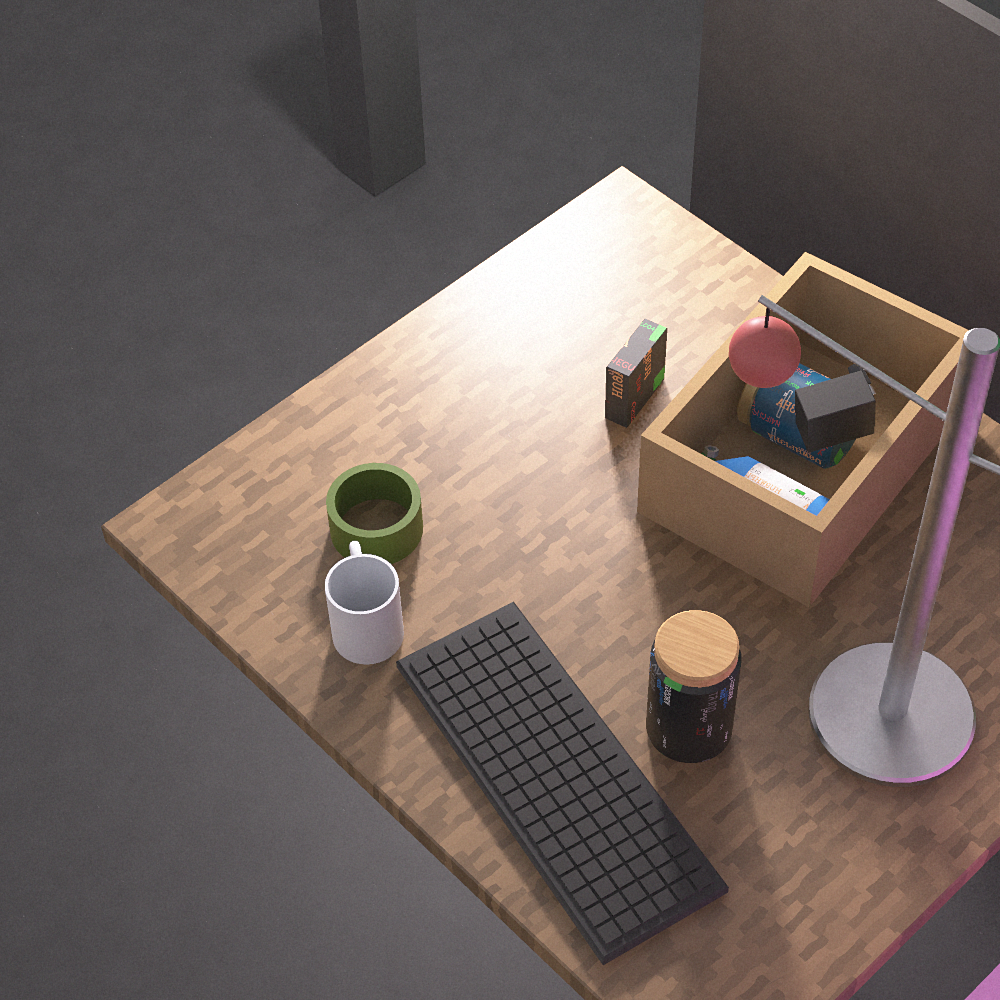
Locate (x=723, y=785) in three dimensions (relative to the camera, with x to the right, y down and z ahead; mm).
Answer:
(202, 259, 1857)

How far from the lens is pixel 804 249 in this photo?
2.426 meters

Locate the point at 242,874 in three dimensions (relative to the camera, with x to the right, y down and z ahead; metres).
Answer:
(-0.339, 0.493, 2.700)

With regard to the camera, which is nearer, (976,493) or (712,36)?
(976,493)

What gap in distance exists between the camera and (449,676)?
1915 millimetres

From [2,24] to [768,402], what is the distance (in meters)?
2.249

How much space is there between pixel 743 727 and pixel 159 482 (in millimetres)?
1444

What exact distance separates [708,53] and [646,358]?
468 millimetres

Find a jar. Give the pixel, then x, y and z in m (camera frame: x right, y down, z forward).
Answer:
(693, 686), at (0.167, 0.161, 1.770)

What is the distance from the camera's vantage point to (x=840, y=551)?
197.3 centimetres

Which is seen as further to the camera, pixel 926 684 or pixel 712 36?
pixel 712 36

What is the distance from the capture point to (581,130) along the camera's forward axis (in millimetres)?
3574

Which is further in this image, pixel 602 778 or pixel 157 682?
pixel 157 682

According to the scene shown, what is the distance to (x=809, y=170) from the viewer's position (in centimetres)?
233.4

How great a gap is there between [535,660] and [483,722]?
0.268ft

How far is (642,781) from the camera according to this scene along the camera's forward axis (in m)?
1.845

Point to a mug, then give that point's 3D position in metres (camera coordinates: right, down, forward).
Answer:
[364,593], at (-0.130, 0.090, 1.967)

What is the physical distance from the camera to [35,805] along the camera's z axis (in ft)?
9.090

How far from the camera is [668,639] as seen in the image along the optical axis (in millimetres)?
1786
